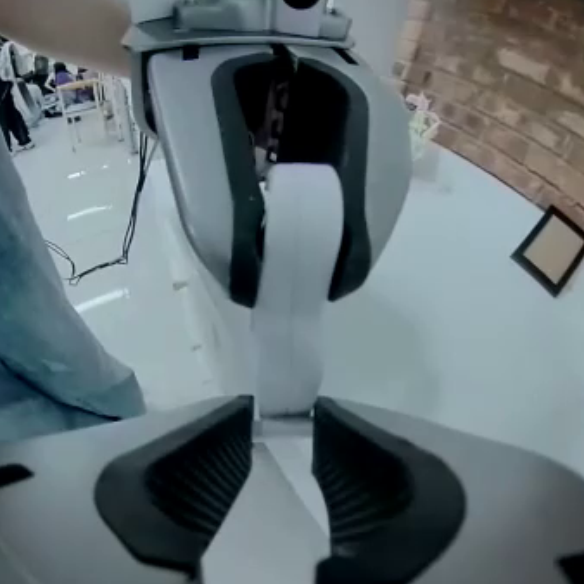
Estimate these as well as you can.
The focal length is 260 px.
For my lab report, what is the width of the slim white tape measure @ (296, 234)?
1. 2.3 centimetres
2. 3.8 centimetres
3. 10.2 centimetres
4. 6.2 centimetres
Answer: 1
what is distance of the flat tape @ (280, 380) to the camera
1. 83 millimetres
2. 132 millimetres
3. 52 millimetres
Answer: 1
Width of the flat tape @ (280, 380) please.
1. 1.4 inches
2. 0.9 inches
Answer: 2
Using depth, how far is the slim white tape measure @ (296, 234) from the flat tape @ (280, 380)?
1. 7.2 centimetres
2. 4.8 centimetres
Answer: 2
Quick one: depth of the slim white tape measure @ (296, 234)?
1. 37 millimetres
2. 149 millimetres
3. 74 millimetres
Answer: 3
